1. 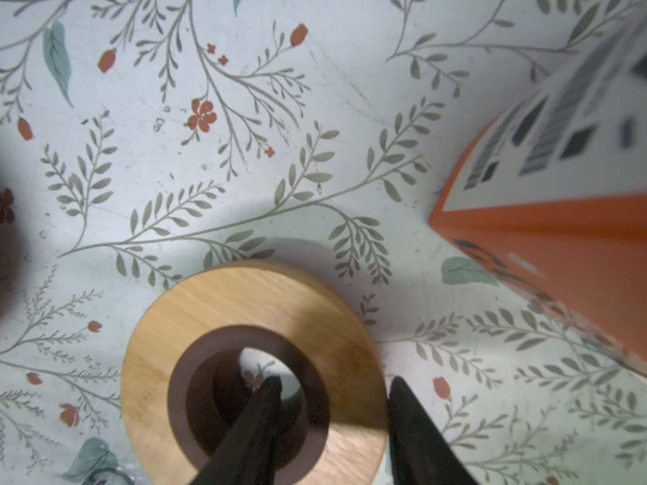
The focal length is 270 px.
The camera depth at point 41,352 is 14.1 cm.
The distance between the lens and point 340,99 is 10.9 cm.
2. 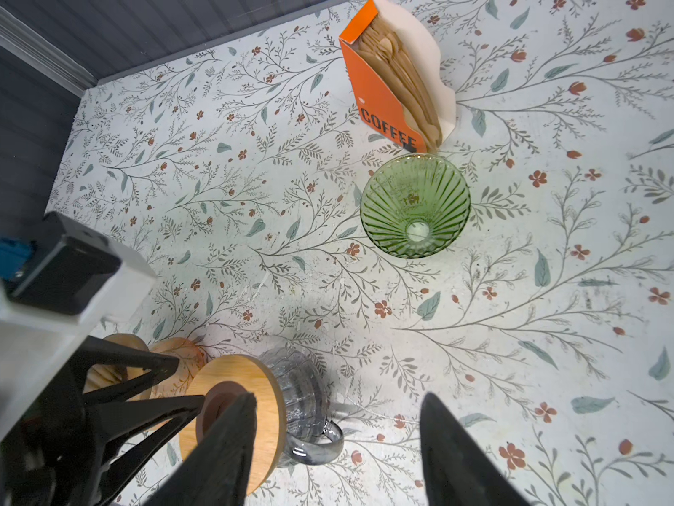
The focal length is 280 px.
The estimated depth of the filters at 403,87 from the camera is 28.2 cm.
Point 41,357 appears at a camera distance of 12.2 cm.
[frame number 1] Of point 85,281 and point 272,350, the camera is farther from point 85,281.
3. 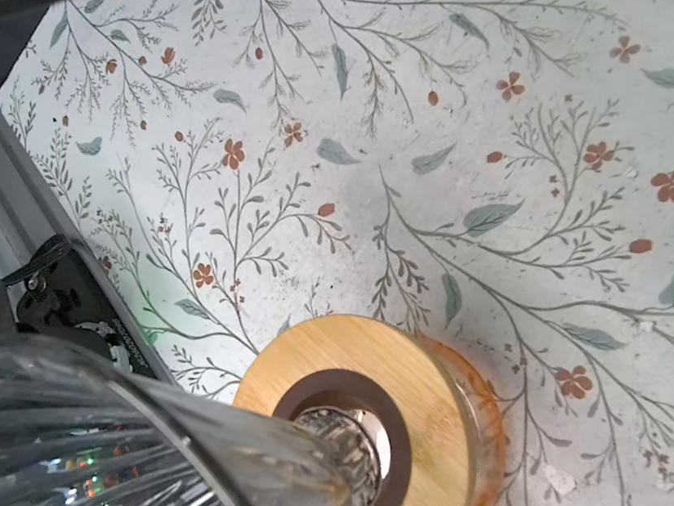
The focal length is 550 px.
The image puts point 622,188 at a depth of 26.5 cm.
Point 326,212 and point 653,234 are 17.5 cm apart.
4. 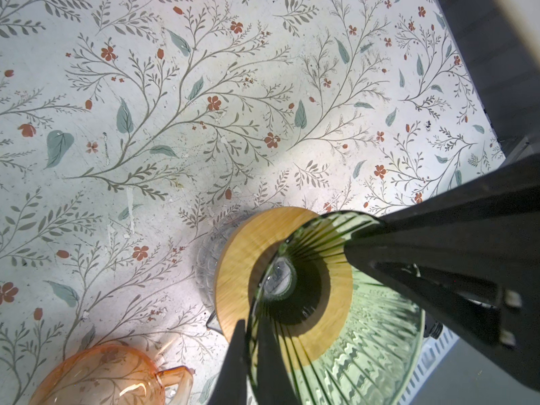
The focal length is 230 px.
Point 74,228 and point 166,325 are 12.1 cm apart.
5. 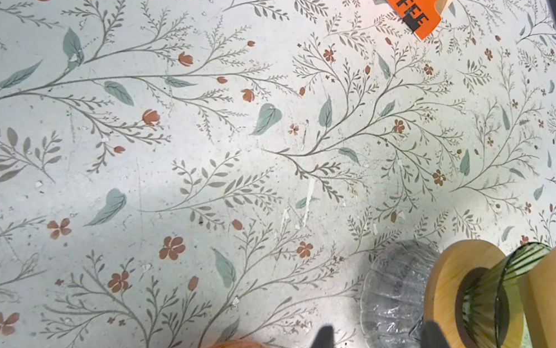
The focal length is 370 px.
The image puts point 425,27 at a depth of 41.0 cm.
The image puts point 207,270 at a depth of 32.2 cm.
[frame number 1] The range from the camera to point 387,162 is 11.0 cm.
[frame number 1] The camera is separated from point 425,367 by 11.7 cm.
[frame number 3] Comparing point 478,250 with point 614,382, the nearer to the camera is point 614,382.
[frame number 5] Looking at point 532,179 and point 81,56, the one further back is point 532,179.
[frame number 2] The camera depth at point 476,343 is 28.2 cm.
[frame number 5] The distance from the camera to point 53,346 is 28.9 cm.
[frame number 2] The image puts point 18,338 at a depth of 11.5 cm.
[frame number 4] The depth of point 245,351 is 7.6 cm.
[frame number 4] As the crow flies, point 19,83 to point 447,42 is 56.7 cm.
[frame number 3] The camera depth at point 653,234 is 25.5 cm.
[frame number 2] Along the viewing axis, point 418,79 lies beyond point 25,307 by 17.3 cm.
